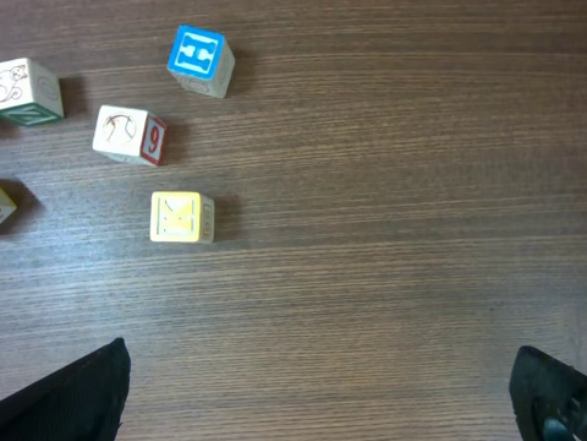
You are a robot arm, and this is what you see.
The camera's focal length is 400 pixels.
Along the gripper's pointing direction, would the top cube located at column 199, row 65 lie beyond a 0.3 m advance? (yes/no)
No
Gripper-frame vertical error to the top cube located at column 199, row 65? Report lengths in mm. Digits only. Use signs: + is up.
56
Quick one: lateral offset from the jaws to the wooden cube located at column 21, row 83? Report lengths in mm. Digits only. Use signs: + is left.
190
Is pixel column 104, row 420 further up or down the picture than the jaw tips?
Down
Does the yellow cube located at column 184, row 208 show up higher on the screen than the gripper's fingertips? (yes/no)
Yes
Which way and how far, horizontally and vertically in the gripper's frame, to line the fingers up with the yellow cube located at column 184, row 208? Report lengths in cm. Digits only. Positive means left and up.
(8.3, -2.2)
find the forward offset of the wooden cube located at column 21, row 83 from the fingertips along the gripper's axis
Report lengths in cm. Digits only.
18.8
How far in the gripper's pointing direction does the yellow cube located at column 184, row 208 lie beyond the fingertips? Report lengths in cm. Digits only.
14.6
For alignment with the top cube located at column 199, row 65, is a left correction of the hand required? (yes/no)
Yes
